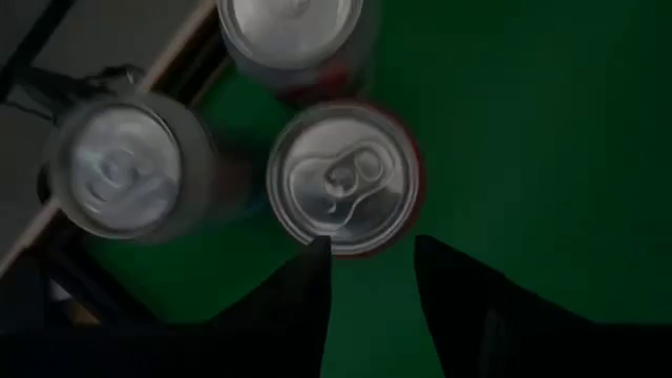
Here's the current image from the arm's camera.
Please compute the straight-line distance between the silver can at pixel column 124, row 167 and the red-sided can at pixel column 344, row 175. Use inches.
3.4 in

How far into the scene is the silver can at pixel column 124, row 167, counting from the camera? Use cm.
13.0 cm

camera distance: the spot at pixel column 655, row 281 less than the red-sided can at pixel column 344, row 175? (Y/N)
N

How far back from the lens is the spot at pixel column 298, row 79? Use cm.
12.8 cm

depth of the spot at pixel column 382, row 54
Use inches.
9.2 in

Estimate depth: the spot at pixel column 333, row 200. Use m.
0.121 m

